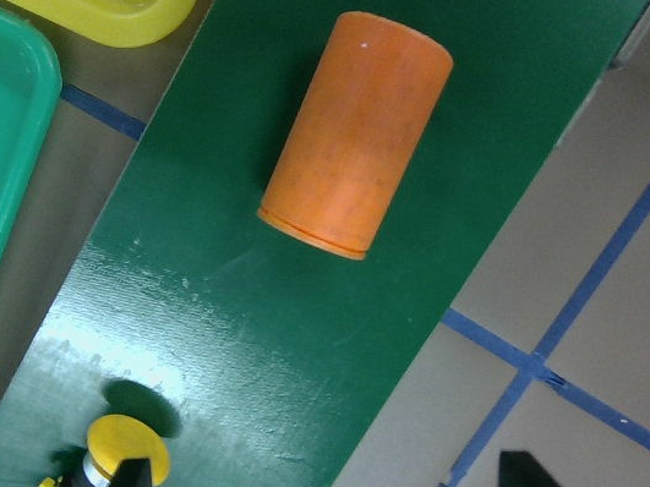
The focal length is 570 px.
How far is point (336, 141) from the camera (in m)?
0.20
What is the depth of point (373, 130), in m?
0.20
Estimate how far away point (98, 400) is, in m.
0.26
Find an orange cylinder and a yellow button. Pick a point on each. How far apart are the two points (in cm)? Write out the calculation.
Orange cylinder: pixel (356, 132), depth ≈ 20.2 cm
Yellow button: pixel (120, 441), depth ≈ 25.0 cm
Difference across the image ≈ 15.8 cm
Depth difference = 25.0 - 20.2 = 4.8 cm
Distance = sqrt(difference across the image^2 + depth difference^2) = sqrt(15.8^2 + 4.8^2) = 16.5 cm
